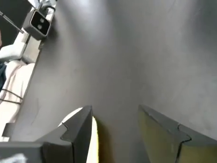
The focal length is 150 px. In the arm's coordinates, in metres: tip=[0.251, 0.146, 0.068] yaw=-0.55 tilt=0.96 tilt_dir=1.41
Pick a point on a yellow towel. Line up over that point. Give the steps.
Yellow towel: pixel (95, 136)
Going straight down, the gripper lands at: (141, 130)
Error right in the picture ≈ -0.046 m
Error up in the picture ≈ -0.005 m
Picture right, in the arm's axes = (cos(yaw), sin(yaw)) = (cos(-0.55), sin(-0.55)) = (0.853, -0.523)
Picture up, in the arm's axes = (-sin(yaw), cos(yaw)) = (0.523, 0.853)
Move = error right × picture right + error up × picture up = -0.046 × (0.853, -0.523) + (-0.005) × (0.523, 0.853) = (-0.042, 0.020) m
Target = tip + move = (0.251, 0.146) + (-0.042, 0.020) = (0.209, 0.166) m
Distance to move = √((-0.042)² + 0.020²) = 0.047 m
Lined up to begin with (within 0.02 m)? 0.047 ≥ 0.02, so no
